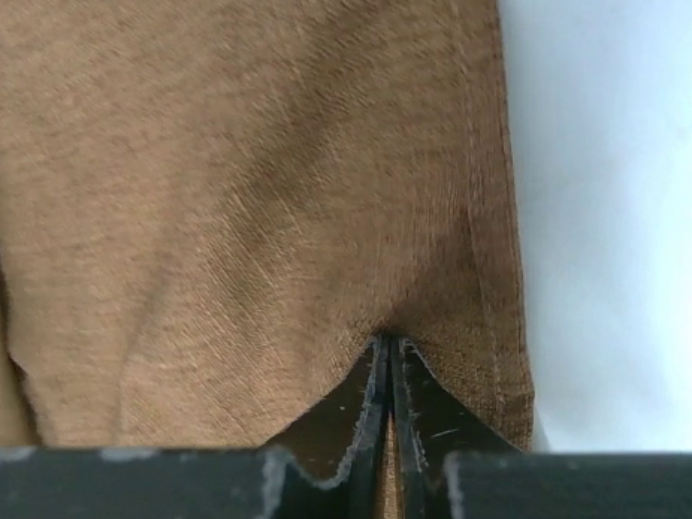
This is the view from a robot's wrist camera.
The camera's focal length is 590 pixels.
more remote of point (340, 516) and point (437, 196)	point (437, 196)
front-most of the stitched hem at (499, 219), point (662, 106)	point (662, 106)
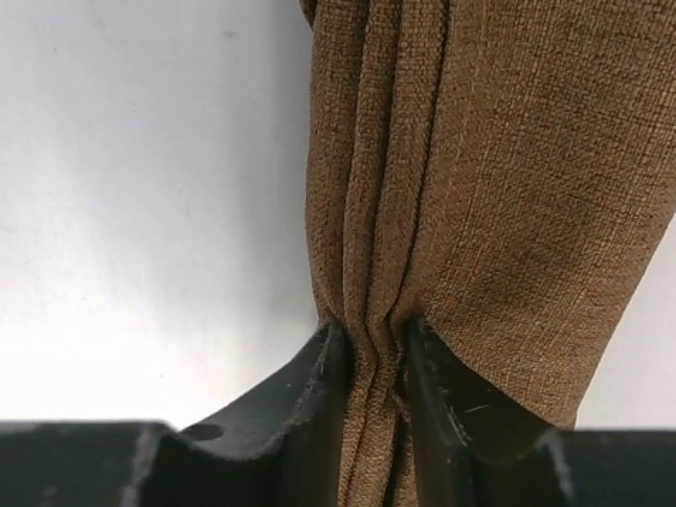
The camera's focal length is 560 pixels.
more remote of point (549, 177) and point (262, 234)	point (262, 234)
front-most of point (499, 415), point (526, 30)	point (499, 415)
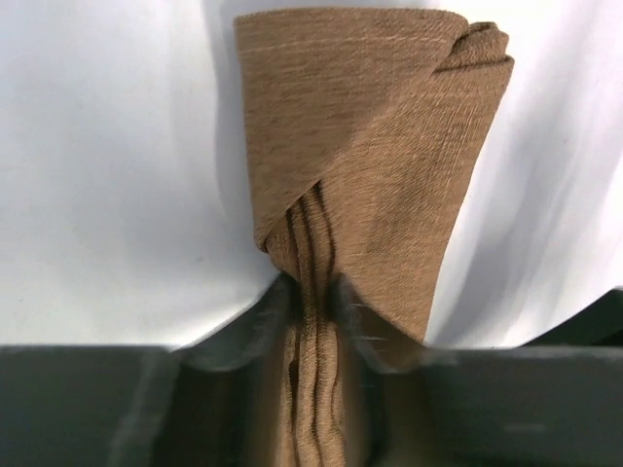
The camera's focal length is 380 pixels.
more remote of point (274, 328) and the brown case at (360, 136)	the brown case at (360, 136)
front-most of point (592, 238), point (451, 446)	point (451, 446)
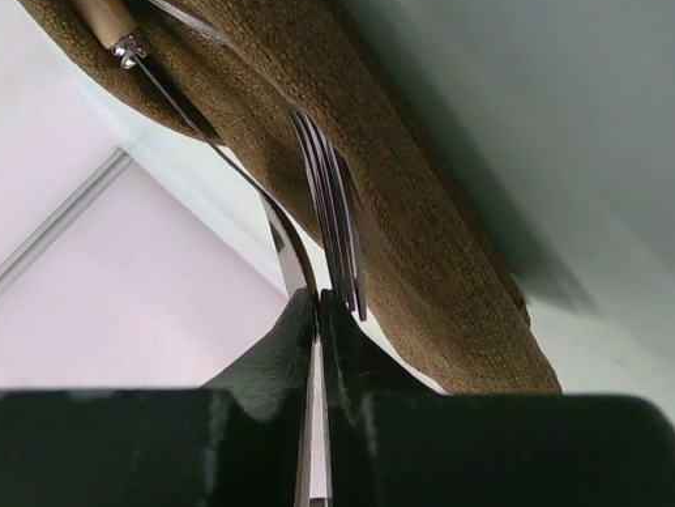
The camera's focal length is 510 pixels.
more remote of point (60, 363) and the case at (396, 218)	point (60, 363)
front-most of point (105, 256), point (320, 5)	point (320, 5)
